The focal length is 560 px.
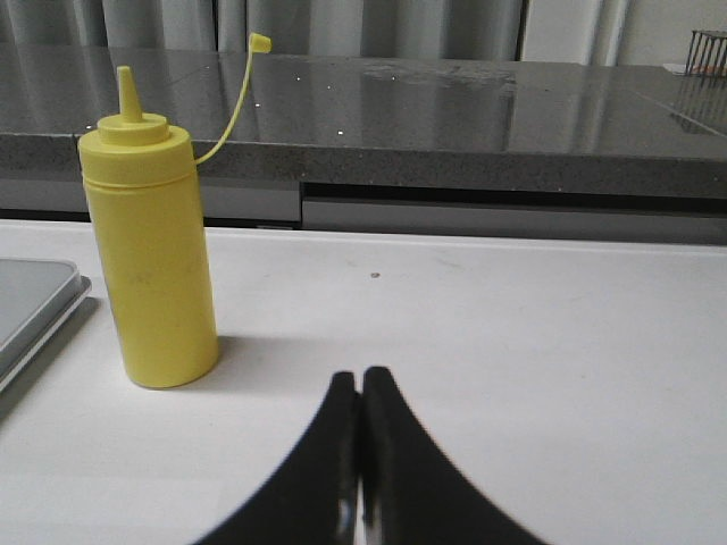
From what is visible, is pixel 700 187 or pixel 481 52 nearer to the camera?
pixel 700 187

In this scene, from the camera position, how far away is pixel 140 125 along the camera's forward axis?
1.019 ft

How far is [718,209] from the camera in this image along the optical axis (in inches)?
23.14

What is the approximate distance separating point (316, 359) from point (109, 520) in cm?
16.4

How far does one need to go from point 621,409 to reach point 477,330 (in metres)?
0.115

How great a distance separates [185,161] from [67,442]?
0.179 m

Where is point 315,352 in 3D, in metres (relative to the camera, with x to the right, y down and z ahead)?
(-0.033, 0.069, 0.415)

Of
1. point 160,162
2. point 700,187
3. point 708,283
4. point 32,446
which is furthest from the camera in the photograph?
point 700,187

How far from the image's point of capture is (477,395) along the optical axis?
0.376m

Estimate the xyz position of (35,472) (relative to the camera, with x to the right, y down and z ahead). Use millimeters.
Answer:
(-179, 118, 312)

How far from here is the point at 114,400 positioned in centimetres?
36.4

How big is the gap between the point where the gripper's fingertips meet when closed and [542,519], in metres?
0.224

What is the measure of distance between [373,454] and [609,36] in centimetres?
116.3

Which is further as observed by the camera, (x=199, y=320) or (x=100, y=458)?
(x=199, y=320)

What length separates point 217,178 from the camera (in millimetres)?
586

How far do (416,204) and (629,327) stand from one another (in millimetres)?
240

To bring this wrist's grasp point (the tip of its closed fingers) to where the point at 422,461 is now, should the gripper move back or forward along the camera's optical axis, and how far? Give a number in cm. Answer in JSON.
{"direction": "back", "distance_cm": 3.8}

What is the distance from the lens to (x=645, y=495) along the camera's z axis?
1.007 ft

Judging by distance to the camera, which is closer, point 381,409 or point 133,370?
point 381,409

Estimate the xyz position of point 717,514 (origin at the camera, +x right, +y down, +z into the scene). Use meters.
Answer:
(0.188, 0.135, 0.296)

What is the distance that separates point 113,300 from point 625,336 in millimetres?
372

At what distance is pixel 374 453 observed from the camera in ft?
0.280

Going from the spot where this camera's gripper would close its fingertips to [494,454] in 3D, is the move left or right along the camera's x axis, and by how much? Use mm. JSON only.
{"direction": "right", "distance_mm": 76}

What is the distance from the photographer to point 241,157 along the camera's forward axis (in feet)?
1.837

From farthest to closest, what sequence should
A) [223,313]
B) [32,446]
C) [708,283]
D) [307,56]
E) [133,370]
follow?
[307,56] → [708,283] → [223,313] → [133,370] → [32,446]

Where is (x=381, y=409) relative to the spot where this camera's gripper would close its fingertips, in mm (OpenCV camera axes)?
(0, -7, -23)

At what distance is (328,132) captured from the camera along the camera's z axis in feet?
1.954
